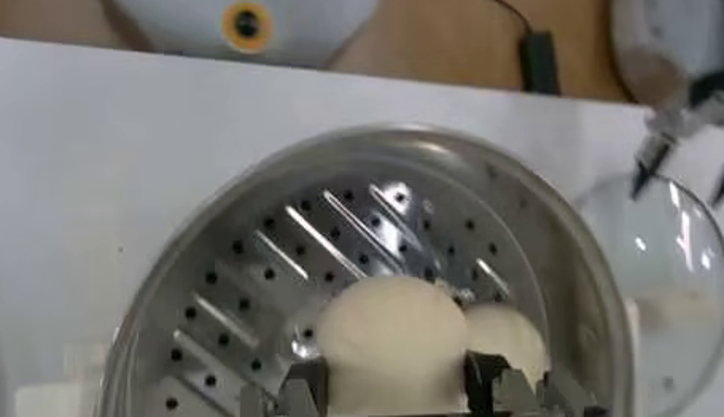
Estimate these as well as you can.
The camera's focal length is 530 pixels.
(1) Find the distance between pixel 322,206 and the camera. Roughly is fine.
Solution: 13 in.
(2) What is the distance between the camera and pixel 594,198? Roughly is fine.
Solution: 22 in.
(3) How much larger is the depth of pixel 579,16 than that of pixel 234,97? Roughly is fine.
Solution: 41 in.
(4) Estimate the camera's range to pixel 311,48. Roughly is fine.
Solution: 40 in.
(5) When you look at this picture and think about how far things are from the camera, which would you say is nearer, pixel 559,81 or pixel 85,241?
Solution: Pixel 85,241.
